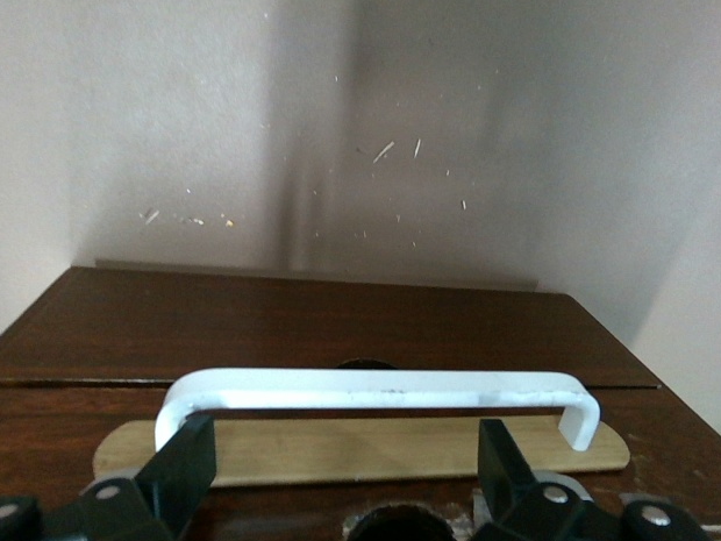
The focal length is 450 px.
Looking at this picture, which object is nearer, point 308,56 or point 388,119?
point 308,56

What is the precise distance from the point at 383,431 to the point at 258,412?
53mm

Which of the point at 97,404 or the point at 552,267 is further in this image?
the point at 552,267

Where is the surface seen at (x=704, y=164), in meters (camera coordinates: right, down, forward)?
(0.239, -0.074, 0.308)

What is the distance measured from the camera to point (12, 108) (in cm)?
23.8

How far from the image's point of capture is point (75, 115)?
243mm

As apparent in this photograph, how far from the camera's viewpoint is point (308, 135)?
26.4 centimetres

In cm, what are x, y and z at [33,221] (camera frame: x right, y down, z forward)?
(-19.2, -2.9, 26.5)

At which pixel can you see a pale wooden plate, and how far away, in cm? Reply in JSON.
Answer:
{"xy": [363, 450], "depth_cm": 17.1}

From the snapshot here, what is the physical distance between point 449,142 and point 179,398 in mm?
210

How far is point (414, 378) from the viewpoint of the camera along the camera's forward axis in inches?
6.60

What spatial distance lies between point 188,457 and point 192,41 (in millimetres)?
207

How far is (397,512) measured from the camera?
0.156 metres

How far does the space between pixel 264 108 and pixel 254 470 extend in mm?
189

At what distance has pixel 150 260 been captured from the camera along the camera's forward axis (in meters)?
0.285

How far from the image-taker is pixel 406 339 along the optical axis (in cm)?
25.4

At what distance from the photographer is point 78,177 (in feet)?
0.845

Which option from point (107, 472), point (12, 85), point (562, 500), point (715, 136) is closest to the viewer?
point (562, 500)
